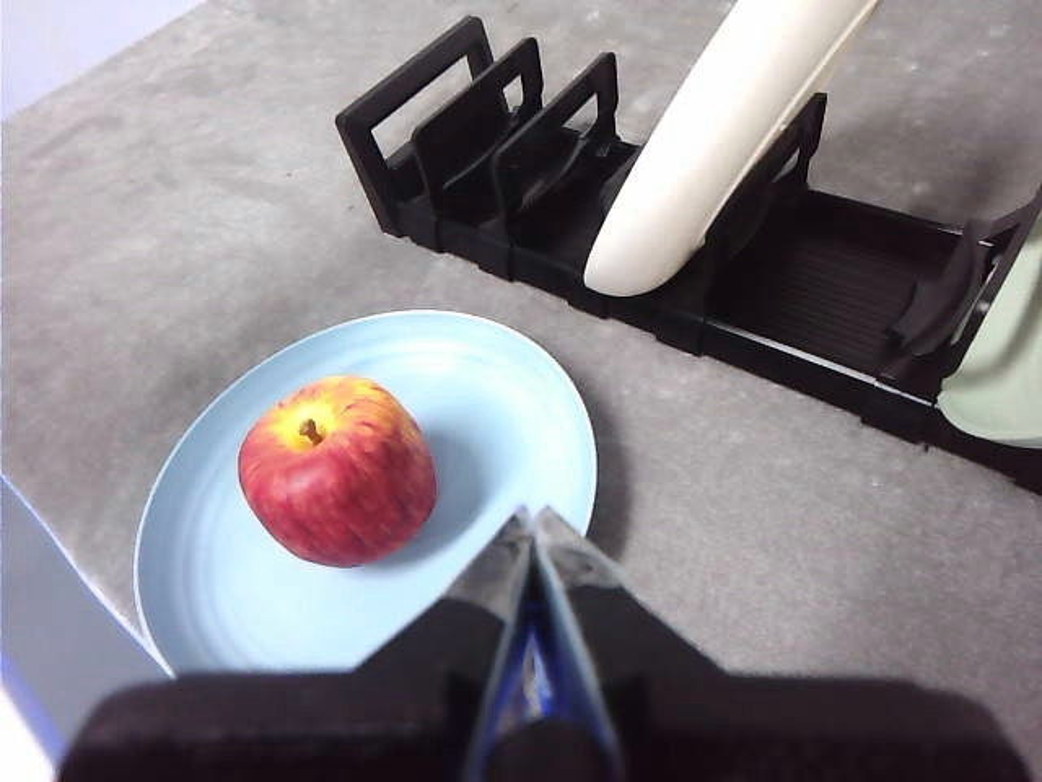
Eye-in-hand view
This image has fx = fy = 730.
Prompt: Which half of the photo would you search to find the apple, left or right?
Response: Left.

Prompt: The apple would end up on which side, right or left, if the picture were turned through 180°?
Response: Right.

